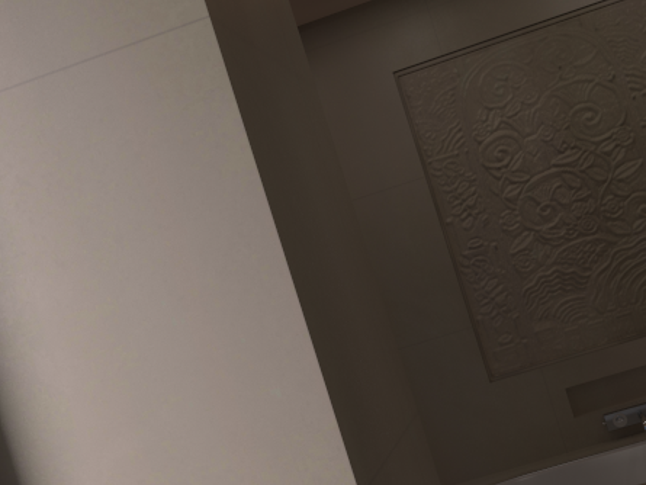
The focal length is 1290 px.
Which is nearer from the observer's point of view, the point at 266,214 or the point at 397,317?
the point at 266,214

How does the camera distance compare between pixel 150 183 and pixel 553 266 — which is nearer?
pixel 150 183

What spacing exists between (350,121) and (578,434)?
1.58m

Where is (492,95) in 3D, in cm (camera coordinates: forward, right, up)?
(524, 69, 59)

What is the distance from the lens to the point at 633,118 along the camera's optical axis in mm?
5151

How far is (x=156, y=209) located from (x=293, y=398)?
0.97 ft

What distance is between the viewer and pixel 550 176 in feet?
17.1

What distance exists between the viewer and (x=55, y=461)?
5.47ft

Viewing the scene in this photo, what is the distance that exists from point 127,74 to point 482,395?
3782 millimetres

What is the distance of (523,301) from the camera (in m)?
5.22

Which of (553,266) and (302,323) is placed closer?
(302,323)

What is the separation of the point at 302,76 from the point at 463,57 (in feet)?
10.1

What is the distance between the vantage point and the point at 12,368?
1.67m

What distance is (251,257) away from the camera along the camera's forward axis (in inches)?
63.9

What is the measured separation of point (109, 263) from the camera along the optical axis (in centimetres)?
165

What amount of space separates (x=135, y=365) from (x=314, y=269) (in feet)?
0.97

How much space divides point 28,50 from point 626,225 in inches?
151

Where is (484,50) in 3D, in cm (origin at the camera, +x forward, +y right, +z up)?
(524, 65, 78)

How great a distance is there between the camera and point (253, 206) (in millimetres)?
1621

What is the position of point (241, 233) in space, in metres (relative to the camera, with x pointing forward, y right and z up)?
(1.62, -0.10, 0.01)

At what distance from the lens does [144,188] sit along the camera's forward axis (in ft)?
5.39
